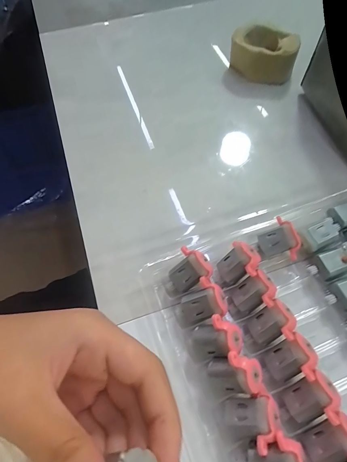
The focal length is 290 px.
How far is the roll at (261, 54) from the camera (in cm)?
33.1
